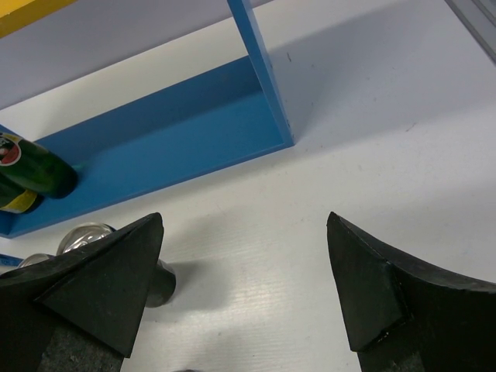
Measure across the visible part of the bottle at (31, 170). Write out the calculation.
Real size ~ 6.5 cm
Edge pixels: (25, 187), (42, 147)
Apparent size = sqrt((42 - 25)**2 + (187 - 147)**2) = 43 px
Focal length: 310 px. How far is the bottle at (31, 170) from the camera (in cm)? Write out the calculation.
Distance from the camera = focal length * real size / apparent size = 310 * 6.5 / 43 = 46.9 cm
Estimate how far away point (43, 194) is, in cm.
48.6
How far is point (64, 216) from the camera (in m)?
0.49
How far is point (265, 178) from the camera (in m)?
0.41
